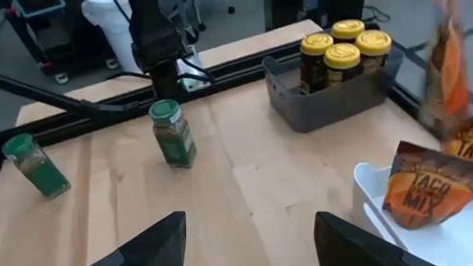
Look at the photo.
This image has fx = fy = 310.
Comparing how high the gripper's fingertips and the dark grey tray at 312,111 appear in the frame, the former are lower.
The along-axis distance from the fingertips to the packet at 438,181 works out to 0.186m.
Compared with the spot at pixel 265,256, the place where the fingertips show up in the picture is higher.
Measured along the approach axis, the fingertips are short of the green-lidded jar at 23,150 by 0.324m.
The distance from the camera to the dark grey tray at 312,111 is 0.467m.
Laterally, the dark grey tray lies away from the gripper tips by 0.128m right.
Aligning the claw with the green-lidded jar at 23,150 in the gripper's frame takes 0.299m left and 0.072m down.
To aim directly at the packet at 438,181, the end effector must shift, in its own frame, down.
